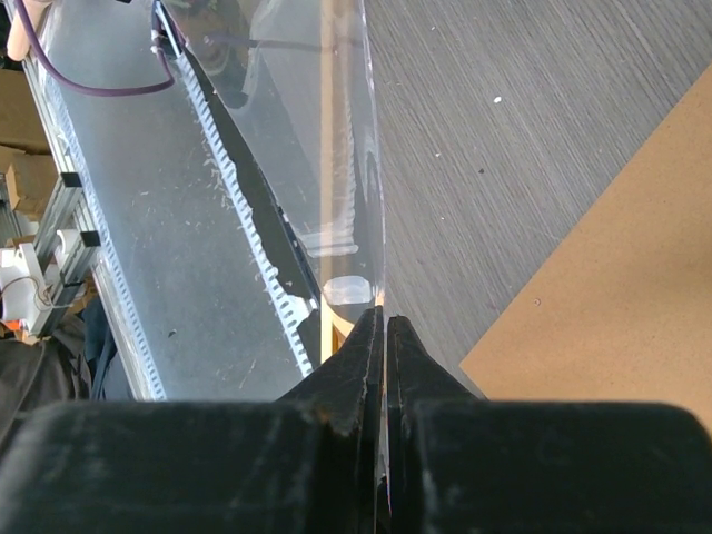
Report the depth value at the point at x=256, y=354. 57.7 centimeters
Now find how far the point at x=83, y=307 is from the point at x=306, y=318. 78.2 centimeters
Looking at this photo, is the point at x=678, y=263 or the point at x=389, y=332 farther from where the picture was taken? The point at x=678, y=263
